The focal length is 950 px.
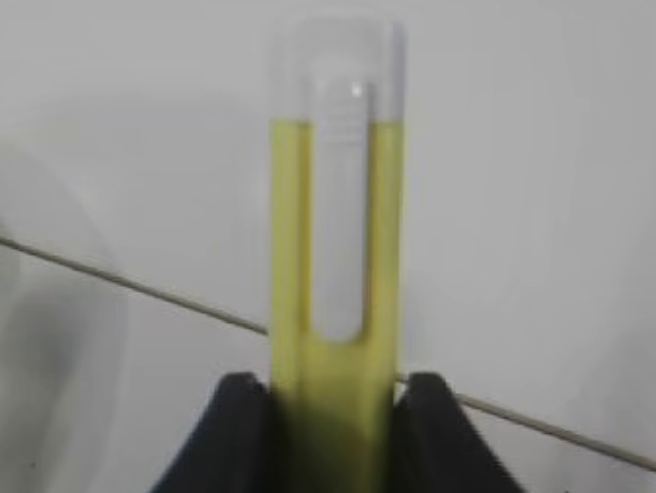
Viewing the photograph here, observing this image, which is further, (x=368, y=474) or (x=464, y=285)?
(x=464, y=285)

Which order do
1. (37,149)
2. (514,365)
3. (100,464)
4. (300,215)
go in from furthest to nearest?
1. (37,149)
2. (514,365)
3. (100,464)
4. (300,215)

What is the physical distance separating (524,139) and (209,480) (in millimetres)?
372

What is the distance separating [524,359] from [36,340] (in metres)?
0.193

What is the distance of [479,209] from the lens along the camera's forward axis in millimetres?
420

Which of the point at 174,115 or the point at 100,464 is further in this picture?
the point at 174,115

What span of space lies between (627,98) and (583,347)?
0.450 ft

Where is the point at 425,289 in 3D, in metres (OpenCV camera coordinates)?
(0.041, 0.018, 0.398)

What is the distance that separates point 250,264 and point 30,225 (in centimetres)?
9.3

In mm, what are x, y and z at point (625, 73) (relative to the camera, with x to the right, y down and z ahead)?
(146, -85, 465)

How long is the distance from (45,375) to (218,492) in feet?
0.974

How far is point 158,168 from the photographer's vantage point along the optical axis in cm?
41.9

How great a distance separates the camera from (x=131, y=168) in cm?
41.8

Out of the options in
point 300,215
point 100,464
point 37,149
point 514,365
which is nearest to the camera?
point 300,215

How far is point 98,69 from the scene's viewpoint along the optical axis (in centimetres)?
44.4

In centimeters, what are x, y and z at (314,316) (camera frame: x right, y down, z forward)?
(-0.2, 0.8, 10.8)

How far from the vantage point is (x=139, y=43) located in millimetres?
454

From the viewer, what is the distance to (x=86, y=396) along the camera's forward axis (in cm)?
36.5

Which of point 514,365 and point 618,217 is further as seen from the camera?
point 618,217

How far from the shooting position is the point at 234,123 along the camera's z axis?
434 millimetres

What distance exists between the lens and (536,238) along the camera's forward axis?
16.31 inches

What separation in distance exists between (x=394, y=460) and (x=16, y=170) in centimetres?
34.6

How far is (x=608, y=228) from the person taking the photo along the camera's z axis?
0.419 metres
